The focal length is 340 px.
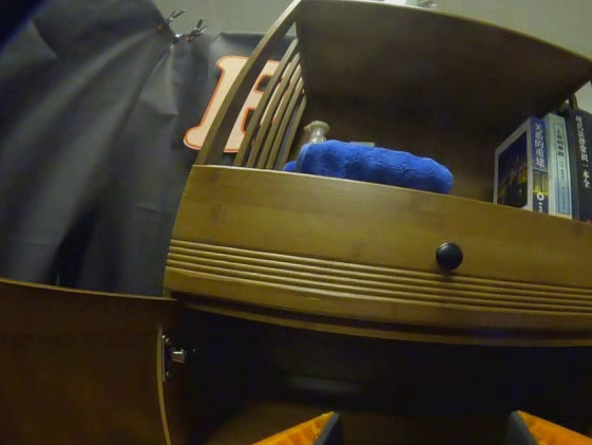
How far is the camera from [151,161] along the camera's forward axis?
79.7 centimetres

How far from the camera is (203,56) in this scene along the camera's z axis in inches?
35.14

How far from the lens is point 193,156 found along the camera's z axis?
83.8 cm

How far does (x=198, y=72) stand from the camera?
879 mm

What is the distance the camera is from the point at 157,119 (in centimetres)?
81.9

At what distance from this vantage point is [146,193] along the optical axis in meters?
0.776

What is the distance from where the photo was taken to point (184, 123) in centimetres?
84.6

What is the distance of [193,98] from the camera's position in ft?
2.829
